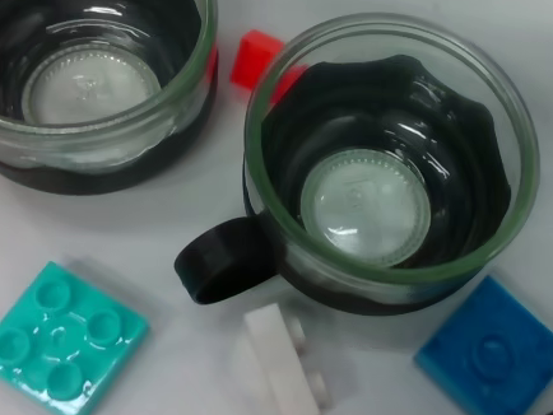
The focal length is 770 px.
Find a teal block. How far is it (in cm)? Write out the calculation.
Position in the image: (65, 340)
Opposite edges: (13, 308), (114, 378)
Apparent size = sqrt((114 - 13)^2 + (378 - 308)^2) = 123 px
Real size ≈ 3.1 cm
Depth = focal length * real size / apparent size = 770 * 3.1 / 123 = 19.4 cm
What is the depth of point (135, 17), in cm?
23.6
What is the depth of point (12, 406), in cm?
19.7
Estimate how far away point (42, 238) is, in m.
0.215
